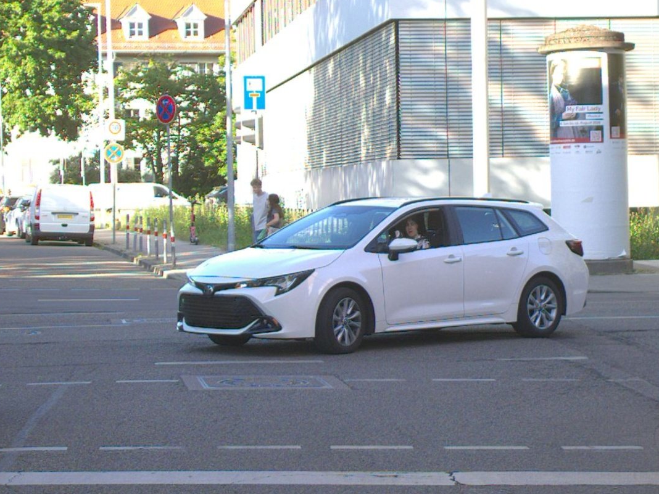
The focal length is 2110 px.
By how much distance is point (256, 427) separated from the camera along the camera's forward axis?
542 inches

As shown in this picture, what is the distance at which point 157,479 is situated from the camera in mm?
11433

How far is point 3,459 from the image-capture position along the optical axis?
40.6 ft

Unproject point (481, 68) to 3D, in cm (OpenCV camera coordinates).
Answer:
(339, -396, 4717)

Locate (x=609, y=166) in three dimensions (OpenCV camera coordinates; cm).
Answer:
(477, -137, 3608)

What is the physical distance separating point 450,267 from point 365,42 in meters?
35.2

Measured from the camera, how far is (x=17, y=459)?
12.4 metres

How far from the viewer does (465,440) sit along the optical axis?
43.4ft

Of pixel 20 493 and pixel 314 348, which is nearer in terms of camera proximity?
pixel 20 493

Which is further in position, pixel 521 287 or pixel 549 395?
pixel 521 287

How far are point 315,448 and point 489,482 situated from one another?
1598mm

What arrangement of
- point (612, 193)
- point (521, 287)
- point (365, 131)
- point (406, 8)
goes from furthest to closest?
point (365, 131) → point (406, 8) → point (612, 193) → point (521, 287)

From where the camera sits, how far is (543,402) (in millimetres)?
15536

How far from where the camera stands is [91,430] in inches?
535

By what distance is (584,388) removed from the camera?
647 inches

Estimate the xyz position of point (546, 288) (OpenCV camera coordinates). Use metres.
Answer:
(2.16, 0.42, 21.09)

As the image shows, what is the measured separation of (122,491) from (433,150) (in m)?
36.5

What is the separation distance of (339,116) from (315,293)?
4260 centimetres

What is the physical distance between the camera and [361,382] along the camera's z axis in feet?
55.3

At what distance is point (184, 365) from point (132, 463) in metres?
6.50

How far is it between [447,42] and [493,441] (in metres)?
34.3

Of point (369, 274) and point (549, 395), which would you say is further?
point (369, 274)

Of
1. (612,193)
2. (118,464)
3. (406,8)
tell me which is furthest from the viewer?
(406,8)
